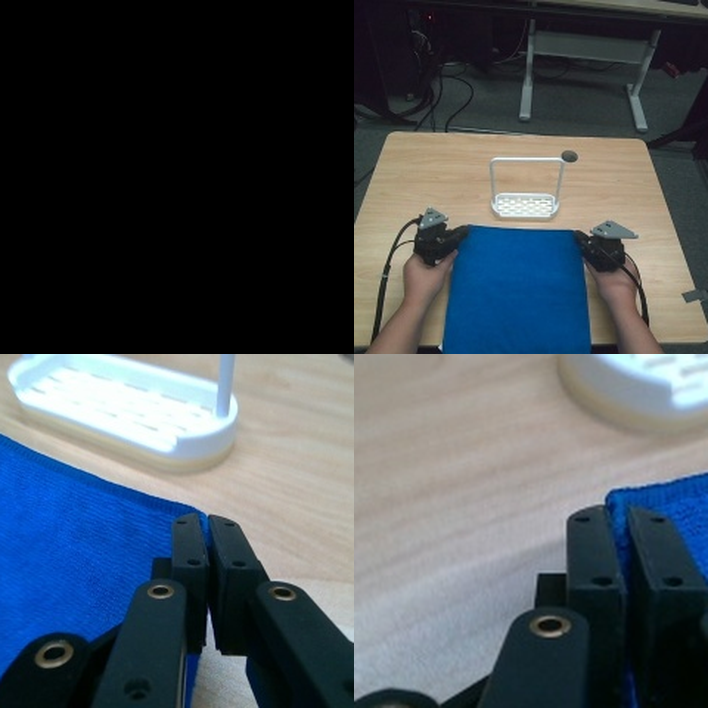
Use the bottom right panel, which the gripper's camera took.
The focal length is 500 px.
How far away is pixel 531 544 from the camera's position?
0.151 m

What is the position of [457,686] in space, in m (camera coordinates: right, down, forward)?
(-0.018, 0.038, 0.124)

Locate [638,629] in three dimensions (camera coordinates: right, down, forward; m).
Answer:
(0.018, 0.017, 0.084)

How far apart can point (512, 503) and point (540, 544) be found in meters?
0.017

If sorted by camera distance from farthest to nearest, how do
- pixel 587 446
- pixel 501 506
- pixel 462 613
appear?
pixel 587 446 → pixel 501 506 → pixel 462 613

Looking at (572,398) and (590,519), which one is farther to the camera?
(572,398)

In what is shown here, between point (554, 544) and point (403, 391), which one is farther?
point (403, 391)

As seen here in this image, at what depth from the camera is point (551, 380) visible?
7.81 inches

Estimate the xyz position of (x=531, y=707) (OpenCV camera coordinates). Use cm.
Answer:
(0.0, 2.0, 5.6)

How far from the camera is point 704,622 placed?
7.1cm

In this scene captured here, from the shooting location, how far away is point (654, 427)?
0.183 meters

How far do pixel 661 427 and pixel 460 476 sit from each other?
78mm

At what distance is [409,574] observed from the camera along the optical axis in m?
0.139

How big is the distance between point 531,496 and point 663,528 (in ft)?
0.233

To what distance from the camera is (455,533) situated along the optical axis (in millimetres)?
149

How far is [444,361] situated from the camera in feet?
0.637

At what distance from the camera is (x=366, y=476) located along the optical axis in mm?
156

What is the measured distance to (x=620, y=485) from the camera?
0.559ft

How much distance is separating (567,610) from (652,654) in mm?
16

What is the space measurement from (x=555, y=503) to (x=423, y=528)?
1.68 inches

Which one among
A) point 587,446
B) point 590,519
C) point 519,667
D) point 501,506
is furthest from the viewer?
point 587,446

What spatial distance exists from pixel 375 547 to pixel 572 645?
3.57 inches
